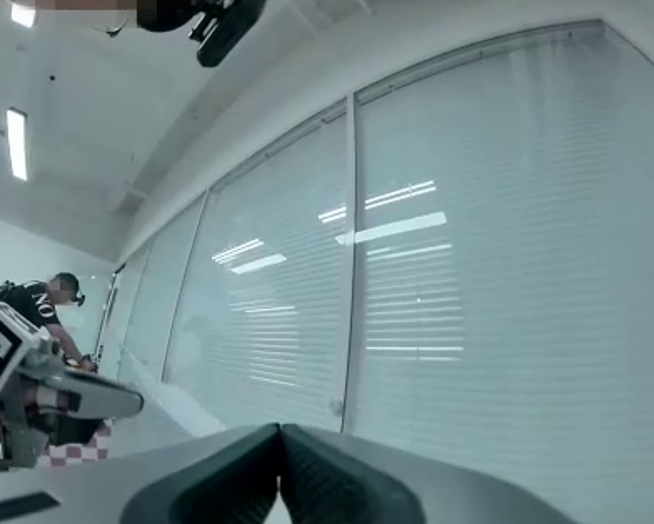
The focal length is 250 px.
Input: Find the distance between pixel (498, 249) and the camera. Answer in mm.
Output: About 546 millimetres.
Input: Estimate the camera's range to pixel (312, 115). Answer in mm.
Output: Somewhere near 1128 millimetres.
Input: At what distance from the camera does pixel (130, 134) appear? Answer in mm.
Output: I'd estimate 2017 millimetres.
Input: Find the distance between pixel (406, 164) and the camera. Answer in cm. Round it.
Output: It's about 79 centimetres away.
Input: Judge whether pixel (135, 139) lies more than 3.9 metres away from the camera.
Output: No.
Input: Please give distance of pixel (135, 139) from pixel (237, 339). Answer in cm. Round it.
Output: Looks like 260 centimetres.
